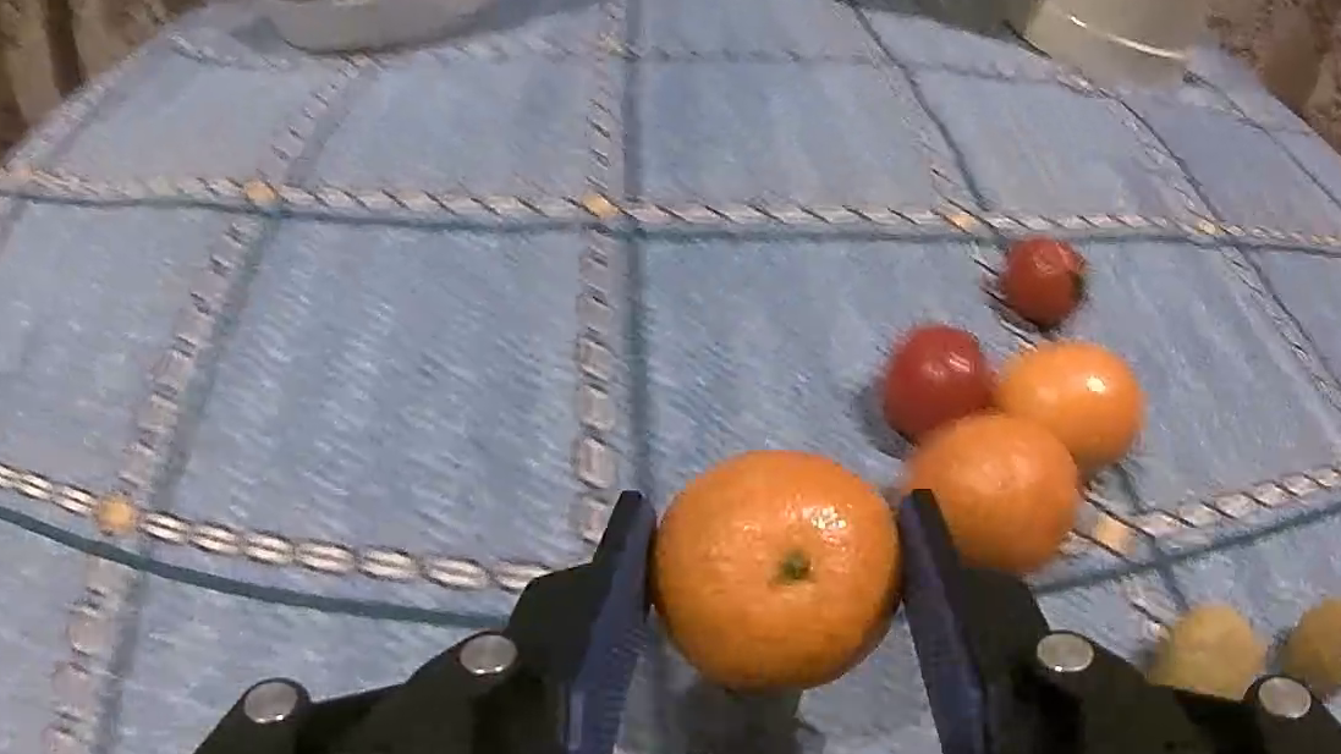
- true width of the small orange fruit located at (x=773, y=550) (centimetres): 3.7
